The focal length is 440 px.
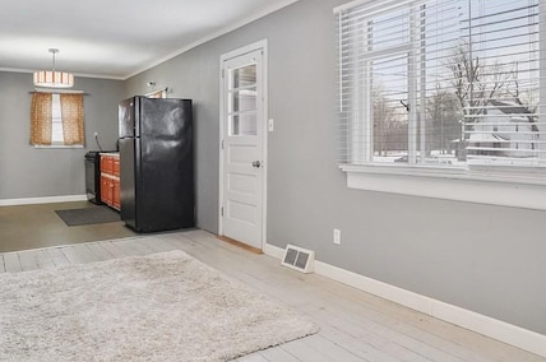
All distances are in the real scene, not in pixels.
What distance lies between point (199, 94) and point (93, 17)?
1594 mm

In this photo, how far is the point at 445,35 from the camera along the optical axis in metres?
2.67

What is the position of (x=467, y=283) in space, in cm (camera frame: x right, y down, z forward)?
(113, 59, 264)

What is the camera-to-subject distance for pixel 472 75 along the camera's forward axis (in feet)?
8.29

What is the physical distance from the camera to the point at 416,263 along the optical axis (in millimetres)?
2928

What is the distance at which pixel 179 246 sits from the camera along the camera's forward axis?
4640 mm

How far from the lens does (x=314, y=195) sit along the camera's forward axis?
3.74 meters

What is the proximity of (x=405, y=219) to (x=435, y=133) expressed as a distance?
2.01ft

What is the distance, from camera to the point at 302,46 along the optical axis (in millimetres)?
3765

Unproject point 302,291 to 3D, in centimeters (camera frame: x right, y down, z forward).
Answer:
(21, 80, 328)

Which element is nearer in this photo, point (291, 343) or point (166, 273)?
point (291, 343)

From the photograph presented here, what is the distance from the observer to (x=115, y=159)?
260 inches

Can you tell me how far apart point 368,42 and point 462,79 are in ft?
2.77

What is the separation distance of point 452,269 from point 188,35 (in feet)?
13.1

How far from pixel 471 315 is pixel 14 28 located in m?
5.30

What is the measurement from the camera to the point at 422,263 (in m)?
2.89

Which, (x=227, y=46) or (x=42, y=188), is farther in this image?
(x=42, y=188)

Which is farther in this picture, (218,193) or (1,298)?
(218,193)

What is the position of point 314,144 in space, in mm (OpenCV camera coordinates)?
(348, -314, 3697)

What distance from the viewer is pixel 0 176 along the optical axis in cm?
745

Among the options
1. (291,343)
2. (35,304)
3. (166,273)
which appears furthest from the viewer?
(166,273)

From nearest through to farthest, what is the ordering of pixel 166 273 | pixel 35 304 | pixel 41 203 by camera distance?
pixel 35 304 < pixel 166 273 < pixel 41 203

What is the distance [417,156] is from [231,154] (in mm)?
2442
